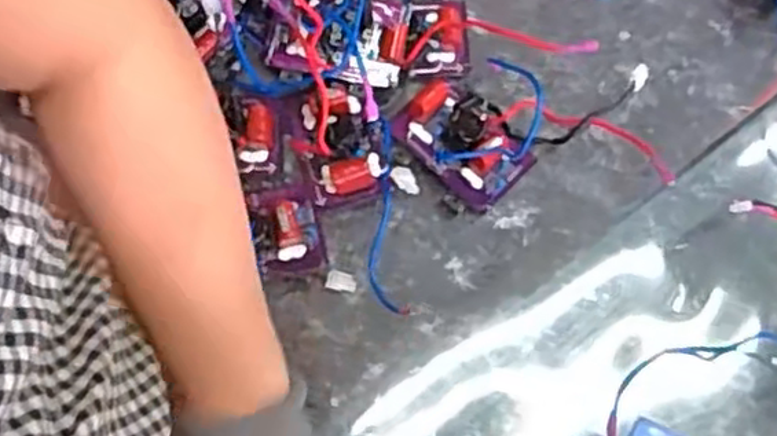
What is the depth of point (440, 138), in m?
0.60
